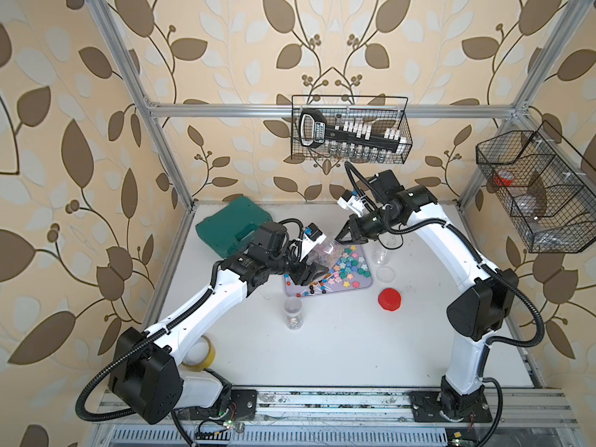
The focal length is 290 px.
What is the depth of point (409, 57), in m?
0.826
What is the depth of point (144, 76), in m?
0.875
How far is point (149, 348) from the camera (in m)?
0.443
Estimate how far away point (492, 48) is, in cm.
80.7
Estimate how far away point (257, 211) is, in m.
1.161
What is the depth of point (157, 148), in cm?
102.8
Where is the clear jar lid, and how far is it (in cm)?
(386, 274), 101.2 cm
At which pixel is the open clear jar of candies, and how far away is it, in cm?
(293, 307), 84.6 cm
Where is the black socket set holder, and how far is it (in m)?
(356, 140), 0.849 m
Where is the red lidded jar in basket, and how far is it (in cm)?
(505, 178), 82.5 cm
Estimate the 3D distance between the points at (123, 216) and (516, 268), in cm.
125.3
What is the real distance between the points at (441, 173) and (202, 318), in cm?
103.8
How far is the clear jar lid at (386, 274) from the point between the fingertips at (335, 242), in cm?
32.3
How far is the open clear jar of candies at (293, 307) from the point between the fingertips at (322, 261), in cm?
17.7
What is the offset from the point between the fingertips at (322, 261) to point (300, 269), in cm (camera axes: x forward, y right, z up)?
-8.8, -5.6, -0.9
